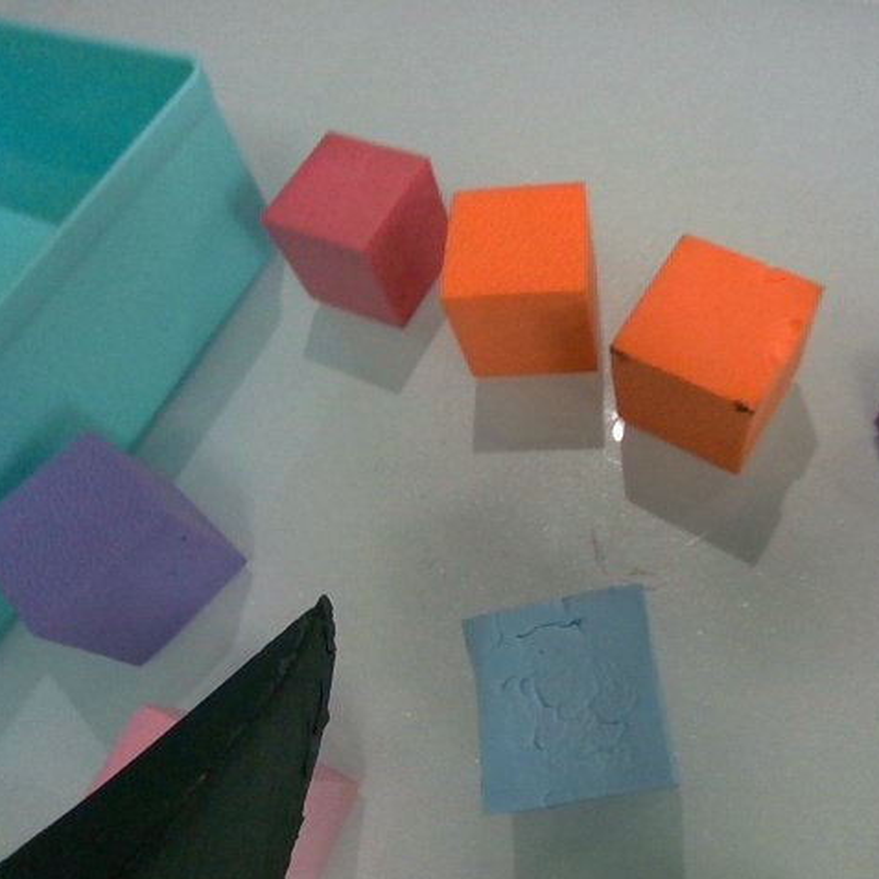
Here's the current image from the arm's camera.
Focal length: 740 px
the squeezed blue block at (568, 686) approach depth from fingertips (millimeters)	84
